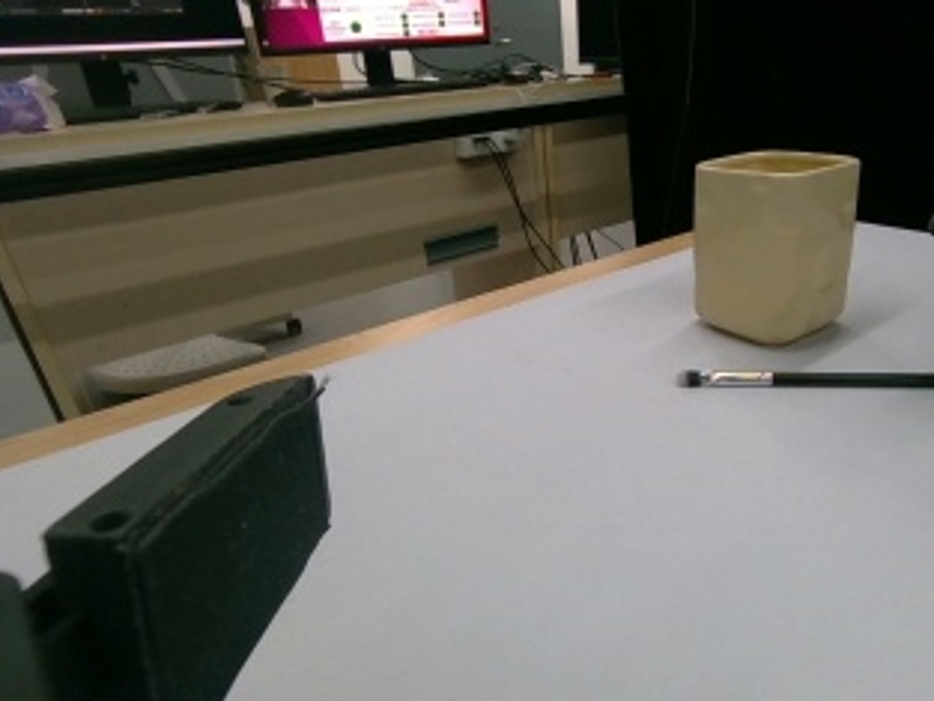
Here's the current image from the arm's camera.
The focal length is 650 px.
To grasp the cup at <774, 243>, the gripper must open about 10 centimeters.
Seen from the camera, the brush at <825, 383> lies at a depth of 37 centimeters.
